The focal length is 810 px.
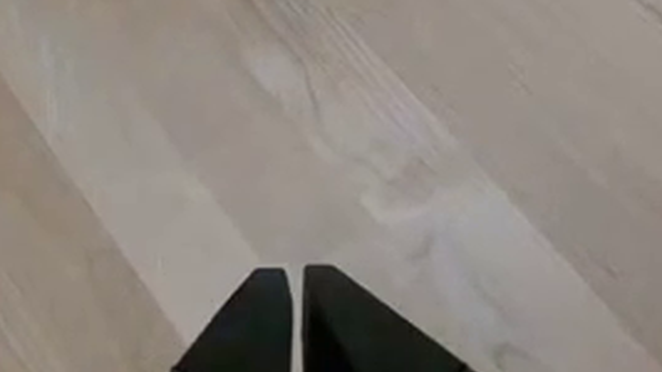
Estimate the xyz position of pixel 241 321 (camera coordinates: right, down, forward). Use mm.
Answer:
(-10, 14, 84)

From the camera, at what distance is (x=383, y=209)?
33.5 centimetres

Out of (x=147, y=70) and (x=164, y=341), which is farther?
(x=147, y=70)

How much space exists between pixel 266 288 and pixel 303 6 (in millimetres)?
280

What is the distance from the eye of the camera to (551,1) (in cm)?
34.8

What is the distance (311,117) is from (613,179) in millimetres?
121

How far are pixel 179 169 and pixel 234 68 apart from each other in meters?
0.052

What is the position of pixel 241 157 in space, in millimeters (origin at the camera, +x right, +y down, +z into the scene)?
(-39, -12, 346)

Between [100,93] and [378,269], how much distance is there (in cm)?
14.8

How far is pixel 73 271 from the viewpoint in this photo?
1.118ft

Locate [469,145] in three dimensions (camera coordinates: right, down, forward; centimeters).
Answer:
(5.5, -1.7, 33.8)

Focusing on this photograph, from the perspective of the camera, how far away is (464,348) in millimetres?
320

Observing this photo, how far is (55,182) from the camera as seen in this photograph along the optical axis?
1.152 ft

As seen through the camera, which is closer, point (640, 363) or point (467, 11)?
point (640, 363)

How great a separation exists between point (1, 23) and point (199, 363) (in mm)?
346

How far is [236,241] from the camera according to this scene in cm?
33.7

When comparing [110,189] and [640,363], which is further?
[110,189]

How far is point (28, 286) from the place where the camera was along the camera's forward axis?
34.1cm

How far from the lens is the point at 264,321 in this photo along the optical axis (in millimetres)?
85

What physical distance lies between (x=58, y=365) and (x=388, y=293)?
142 millimetres

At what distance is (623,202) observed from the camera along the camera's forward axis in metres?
0.327
